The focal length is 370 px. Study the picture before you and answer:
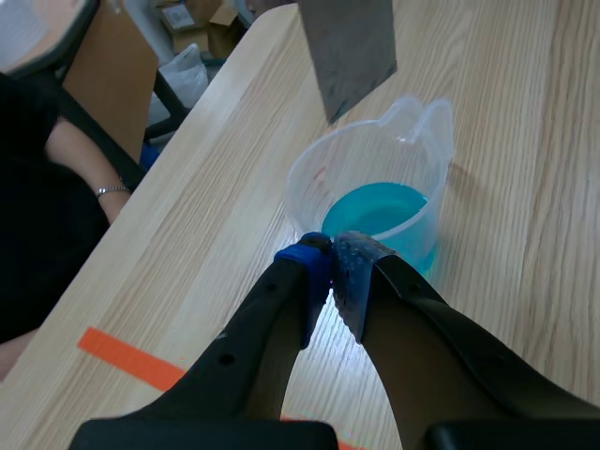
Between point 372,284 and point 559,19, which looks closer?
point 372,284

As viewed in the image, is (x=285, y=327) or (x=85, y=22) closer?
(x=285, y=327)

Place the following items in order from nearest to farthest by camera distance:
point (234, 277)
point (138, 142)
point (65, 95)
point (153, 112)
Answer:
point (234, 277) < point (65, 95) < point (138, 142) < point (153, 112)

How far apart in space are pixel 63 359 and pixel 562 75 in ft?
1.645

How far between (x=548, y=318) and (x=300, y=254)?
18.7 centimetres

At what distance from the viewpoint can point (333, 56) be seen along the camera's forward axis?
0.423 ft

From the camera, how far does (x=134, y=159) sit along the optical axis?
3.915 feet

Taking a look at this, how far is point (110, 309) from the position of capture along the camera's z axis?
1.116 ft

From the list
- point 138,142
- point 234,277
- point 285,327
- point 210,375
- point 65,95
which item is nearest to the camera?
point 210,375

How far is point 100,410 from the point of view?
286mm

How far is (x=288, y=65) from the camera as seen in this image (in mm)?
466

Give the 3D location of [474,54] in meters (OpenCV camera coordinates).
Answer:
(0.170, -0.176, 0.360)

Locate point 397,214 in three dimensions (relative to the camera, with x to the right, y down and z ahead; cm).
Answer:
(6.9, -1.4, 27.2)

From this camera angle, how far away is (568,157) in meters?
0.267

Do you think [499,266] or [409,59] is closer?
[499,266]

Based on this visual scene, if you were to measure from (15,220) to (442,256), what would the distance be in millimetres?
542

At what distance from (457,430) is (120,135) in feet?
4.243

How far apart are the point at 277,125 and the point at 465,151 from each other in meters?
0.200

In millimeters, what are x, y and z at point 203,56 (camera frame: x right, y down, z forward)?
(-561, -1003, 2086)

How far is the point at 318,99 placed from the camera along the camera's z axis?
406mm

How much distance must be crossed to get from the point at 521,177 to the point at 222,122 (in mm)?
327

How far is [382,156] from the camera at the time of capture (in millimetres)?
249

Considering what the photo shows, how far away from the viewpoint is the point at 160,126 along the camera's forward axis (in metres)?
1.842
